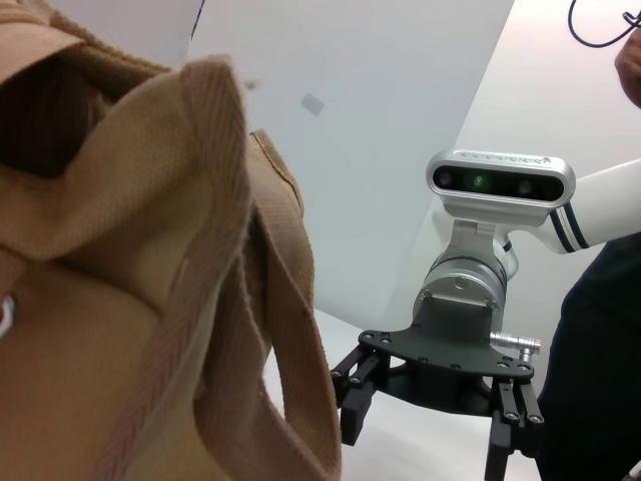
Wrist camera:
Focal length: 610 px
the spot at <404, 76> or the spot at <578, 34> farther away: The spot at <578, 34>.
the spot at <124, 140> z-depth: 4.9 in.
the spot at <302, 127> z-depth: 32.4 in.
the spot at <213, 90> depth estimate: 4.5 in.
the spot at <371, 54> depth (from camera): 31.0 in.
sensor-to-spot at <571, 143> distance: 69.9 in.
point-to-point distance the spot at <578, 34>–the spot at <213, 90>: 73.1 in.
